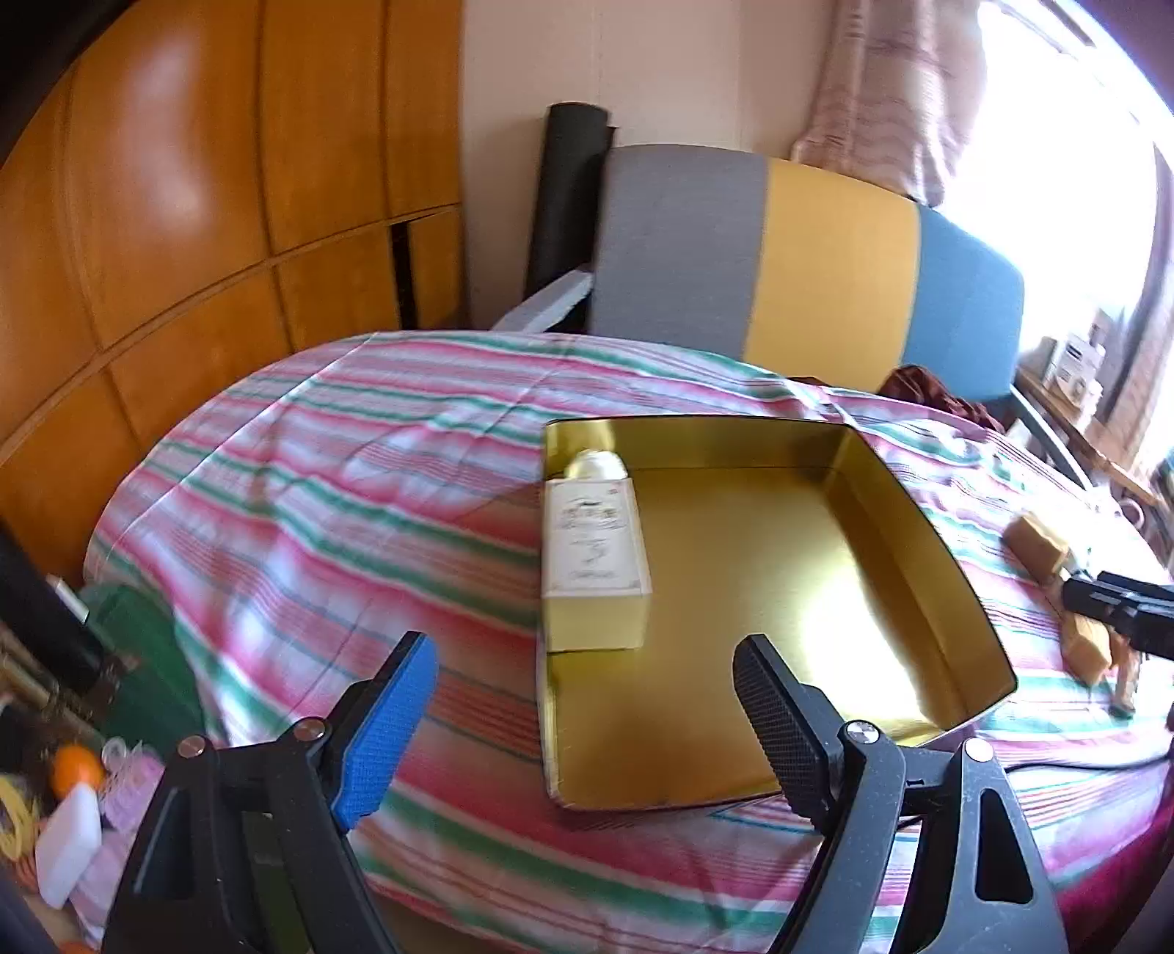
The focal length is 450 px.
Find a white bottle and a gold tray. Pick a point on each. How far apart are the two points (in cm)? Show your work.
White bottle: pixel (593, 540), depth ≈ 24.5 cm
Gold tray: pixel (910, 529), depth ≈ 28.0 cm
Gap across the image ≈ 24.5 cm
Depth gap = 28.0 - 24.5 = 3.5 cm
Straight-line distance = √(gap across the image² + depth gap²) = √(24.5² + 3.5²) = 24.7 cm
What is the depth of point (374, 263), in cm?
87.3
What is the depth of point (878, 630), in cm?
25.8
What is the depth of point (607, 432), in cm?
35.1
